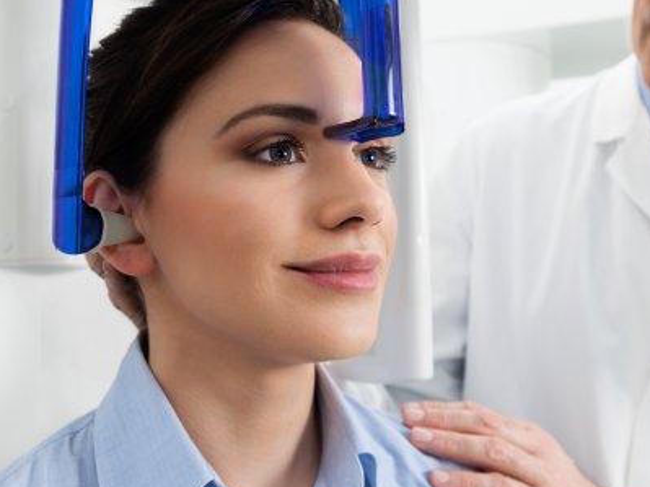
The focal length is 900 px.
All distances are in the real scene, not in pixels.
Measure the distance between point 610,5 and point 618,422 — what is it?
667mm

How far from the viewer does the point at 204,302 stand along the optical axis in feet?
2.04

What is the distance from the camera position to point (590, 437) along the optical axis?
957mm

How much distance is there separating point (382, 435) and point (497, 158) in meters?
0.46

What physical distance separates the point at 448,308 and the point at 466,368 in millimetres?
77

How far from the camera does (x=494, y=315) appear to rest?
1.06 m

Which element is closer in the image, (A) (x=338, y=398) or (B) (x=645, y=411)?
(A) (x=338, y=398)

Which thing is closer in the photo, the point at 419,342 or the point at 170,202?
the point at 170,202

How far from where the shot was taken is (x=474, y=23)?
4.52 feet

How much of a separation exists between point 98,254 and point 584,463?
1.89 ft

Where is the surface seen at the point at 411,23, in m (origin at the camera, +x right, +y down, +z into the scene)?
(0.07, -0.18, 0.74)

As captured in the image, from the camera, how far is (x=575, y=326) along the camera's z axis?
99cm

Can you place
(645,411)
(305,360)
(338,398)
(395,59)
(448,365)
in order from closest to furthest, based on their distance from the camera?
1. (395,59)
2. (305,360)
3. (338,398)
4. (645,411)
5. (448,365)

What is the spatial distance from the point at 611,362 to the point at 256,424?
0.45 m

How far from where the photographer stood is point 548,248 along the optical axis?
3.43 ft

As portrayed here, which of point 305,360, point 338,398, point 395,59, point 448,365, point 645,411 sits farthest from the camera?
point 448,365

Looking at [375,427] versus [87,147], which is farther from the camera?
[375,427]

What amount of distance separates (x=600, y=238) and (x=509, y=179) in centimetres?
14

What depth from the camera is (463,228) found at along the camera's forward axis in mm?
1121

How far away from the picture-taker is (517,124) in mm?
1136

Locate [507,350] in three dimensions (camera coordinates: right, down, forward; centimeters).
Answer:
(21, 13, 104)

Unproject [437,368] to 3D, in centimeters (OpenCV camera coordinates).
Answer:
(14, 16, 111)

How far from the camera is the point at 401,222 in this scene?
0.75 m
